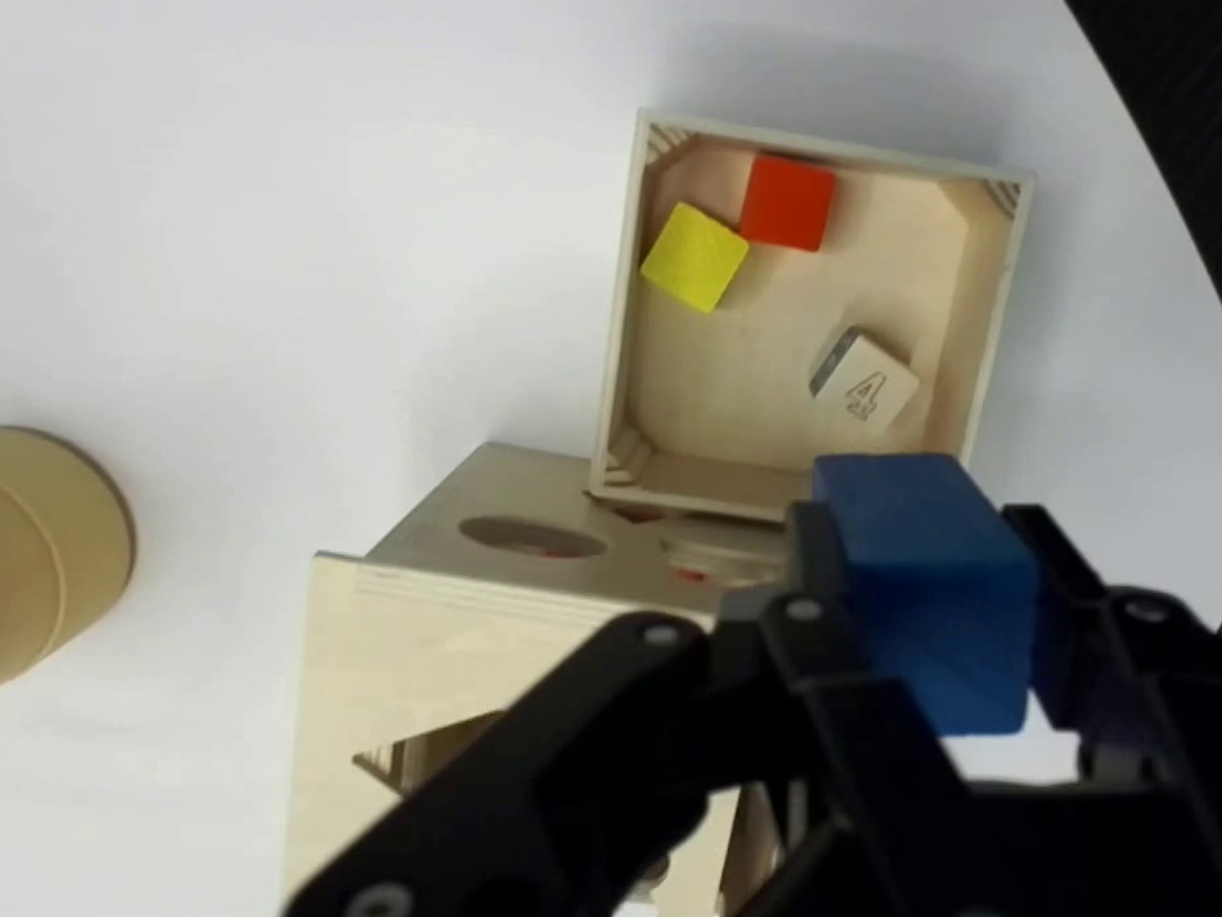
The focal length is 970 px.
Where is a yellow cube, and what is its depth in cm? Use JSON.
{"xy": [695, 258], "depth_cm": 35.0}
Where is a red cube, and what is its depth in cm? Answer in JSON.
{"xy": [790, 205], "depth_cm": 34.8}
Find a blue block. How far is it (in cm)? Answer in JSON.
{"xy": [941, 587], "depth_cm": 14.3}
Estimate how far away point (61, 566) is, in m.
0.36
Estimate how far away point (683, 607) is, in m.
0.27
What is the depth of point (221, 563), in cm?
41.3
